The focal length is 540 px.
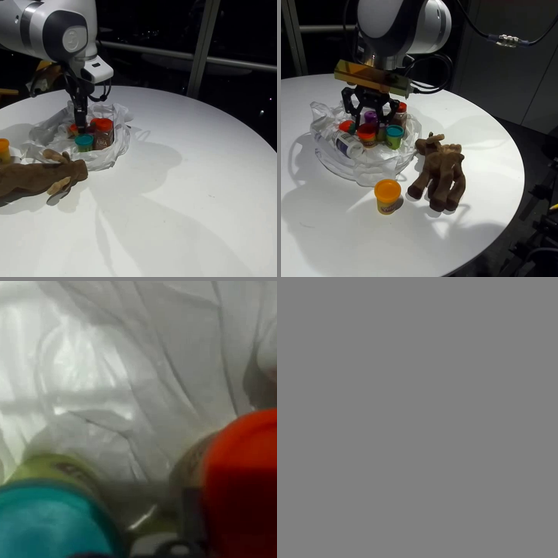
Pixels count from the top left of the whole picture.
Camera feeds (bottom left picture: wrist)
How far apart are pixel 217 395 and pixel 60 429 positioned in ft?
0.19

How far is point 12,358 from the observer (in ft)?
0.63

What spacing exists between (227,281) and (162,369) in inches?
1.49

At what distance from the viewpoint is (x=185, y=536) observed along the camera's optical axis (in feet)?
0.43

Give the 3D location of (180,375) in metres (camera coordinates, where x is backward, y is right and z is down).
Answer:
(-0.196, 0.015, -0.016)

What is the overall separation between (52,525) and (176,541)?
1.72 inches

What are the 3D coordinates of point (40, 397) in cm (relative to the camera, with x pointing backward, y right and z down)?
(-19.5, -3.4, -0.7)

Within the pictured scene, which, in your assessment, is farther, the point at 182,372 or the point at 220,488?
the point at 182,372

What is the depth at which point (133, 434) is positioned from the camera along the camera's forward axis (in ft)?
0.66

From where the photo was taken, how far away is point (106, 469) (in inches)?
8.03

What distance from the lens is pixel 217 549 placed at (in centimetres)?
15.5

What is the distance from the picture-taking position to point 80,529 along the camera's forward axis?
0.15 meters

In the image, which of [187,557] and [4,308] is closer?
[187,557]

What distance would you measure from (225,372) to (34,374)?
68mm

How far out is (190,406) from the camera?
0.653ft

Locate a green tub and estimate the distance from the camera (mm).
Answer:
[26,548], 156 mm

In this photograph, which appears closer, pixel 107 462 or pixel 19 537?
pixel 19 537

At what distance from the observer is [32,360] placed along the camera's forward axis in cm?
19.2
